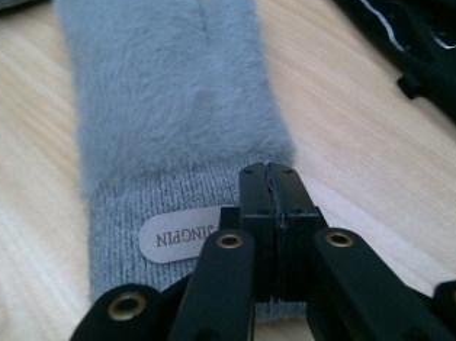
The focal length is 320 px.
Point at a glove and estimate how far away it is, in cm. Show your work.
Pixel: (180, 122)
Opposite edges: (78, 145), (280, 119)
Span in the image = sqrt((280 - 78)^2 + (145 - 119)^2) = 204 px
Actual span ≈ 9.3 cm
Depth = focal length * actual span / span in the image = 320 * 9.3 / 204 = 14.6 cm
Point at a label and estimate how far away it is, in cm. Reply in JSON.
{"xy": [174, 232], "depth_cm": 10.5}
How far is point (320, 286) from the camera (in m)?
0.069
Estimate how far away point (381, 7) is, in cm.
18.5
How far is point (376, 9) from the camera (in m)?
0.185
